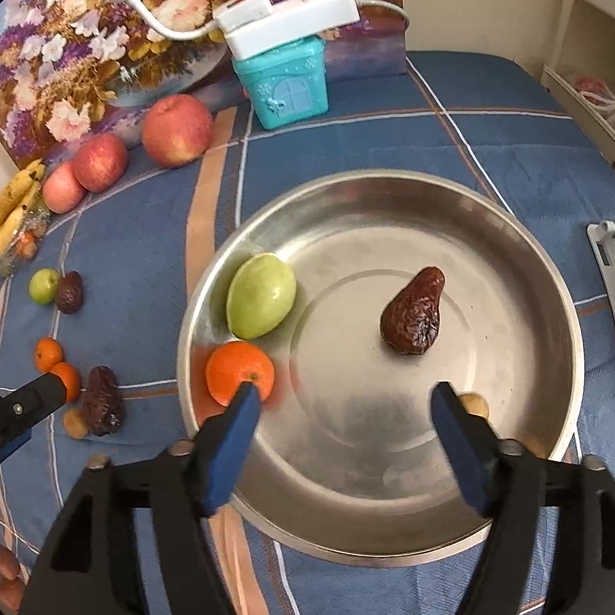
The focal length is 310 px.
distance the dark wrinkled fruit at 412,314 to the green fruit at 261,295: 81 mm
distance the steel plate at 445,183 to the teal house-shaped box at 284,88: 168 mm
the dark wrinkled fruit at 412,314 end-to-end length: 44 mm
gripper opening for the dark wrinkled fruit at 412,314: 29 mm
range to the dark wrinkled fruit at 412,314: 154 mm
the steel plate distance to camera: 177 mm
